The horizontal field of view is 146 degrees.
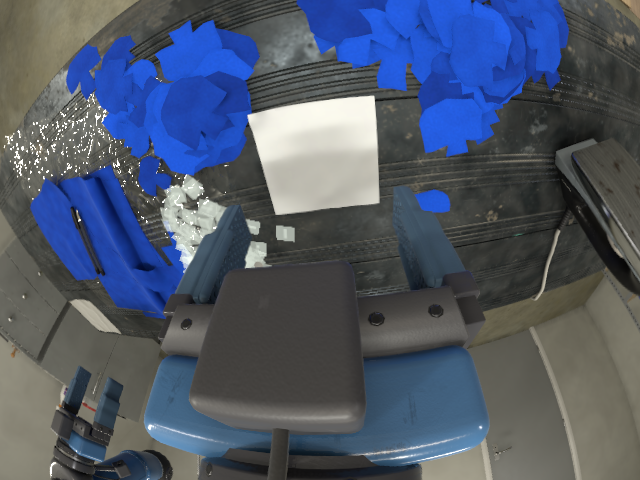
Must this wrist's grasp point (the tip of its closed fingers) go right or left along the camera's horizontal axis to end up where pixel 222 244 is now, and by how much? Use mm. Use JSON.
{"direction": "left", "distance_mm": 49}

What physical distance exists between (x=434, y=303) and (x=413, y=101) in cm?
19.1

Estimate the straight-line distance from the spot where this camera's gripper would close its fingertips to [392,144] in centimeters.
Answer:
11.5

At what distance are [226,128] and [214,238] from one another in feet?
0.423

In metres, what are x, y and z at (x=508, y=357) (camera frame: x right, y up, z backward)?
(1.701, -1.060, -1.646)

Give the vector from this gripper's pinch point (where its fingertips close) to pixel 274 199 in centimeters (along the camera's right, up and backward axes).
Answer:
(-4.6, 2.5, -9.7)

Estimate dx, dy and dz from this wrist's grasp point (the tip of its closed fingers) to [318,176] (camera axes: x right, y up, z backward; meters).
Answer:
(0.000, 0.044, -0.079)

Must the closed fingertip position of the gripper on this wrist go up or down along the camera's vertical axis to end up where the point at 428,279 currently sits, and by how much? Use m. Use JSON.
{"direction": "down", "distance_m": 0.032}

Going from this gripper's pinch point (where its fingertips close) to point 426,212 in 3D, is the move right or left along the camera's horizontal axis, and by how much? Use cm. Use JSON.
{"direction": "right", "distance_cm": 5.5}

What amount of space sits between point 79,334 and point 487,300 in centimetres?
196.2

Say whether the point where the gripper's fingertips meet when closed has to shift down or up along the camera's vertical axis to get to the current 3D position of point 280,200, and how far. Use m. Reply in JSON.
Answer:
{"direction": "up", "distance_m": 0.024}

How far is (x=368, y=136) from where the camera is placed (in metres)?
0.211

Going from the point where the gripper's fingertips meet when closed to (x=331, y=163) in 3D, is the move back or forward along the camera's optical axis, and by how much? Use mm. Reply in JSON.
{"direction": "forward", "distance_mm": 71}

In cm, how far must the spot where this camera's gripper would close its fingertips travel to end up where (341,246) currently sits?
14.2

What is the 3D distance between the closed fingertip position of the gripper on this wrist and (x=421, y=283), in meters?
0.079

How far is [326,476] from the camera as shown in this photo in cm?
3.3

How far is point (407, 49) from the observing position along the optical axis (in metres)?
0.157

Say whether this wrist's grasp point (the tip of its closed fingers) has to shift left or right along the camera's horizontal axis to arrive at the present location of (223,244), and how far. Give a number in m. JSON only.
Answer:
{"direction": "left", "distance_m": 0.048}

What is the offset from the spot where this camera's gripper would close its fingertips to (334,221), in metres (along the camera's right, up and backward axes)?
(0.017, 0.003, -0.114)

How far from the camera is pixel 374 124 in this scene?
0.203 metres
